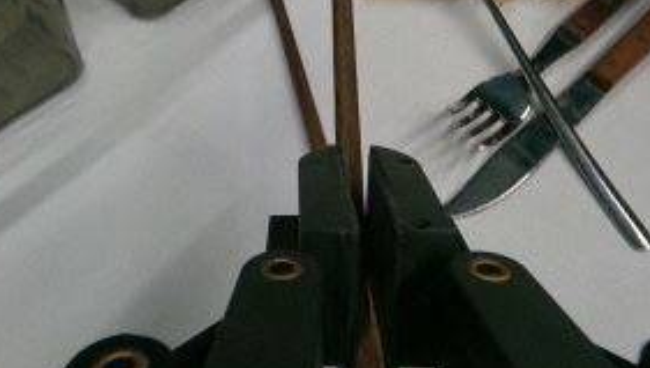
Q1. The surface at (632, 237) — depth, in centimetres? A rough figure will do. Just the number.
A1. 19

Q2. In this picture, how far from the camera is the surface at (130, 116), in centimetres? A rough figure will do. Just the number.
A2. 18

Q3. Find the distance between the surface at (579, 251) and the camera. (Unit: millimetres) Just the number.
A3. 188

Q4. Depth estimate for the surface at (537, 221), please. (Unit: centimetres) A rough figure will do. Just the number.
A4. 19

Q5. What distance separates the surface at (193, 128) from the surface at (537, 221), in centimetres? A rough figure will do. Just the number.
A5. 13

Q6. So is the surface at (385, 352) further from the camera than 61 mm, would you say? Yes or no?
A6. yes

